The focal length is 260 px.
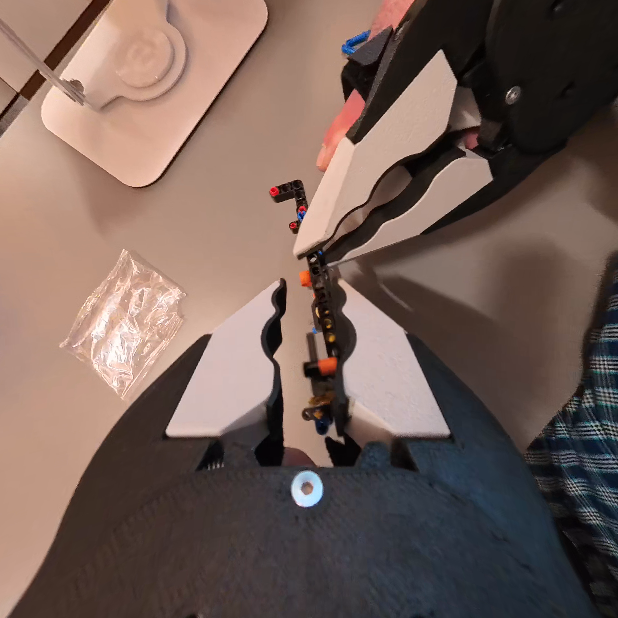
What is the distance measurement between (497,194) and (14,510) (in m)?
0.461

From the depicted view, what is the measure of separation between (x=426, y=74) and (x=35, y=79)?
1.408ft

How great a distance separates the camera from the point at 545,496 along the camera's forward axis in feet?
0.726

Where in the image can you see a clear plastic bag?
(123,321)

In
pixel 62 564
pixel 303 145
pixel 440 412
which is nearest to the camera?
pixel 62 564

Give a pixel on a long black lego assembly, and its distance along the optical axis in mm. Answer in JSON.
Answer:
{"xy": [326, 321], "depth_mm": 145}

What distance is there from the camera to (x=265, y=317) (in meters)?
0.102

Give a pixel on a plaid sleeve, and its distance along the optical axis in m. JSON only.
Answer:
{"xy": [585, 435], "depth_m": 0.182}

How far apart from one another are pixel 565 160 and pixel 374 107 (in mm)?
213

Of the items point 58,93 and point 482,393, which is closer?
point 482,393

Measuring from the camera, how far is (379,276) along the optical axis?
22.0cm

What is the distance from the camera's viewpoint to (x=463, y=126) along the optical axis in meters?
0.123

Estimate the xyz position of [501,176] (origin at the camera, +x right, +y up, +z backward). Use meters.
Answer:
(0.095, 0.065, -0.128)

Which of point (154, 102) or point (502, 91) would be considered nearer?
point (502, 91)

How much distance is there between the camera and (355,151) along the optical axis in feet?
0.366

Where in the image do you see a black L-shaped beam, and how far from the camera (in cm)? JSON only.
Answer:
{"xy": [290, 185], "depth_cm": 17.2}

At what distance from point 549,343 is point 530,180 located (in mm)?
132

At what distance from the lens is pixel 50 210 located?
0.877 feet

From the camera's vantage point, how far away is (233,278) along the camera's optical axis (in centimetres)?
23.6

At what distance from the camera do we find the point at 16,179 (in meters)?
0.276

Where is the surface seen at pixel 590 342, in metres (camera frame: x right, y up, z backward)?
(0.212, -0.025, -0.195)
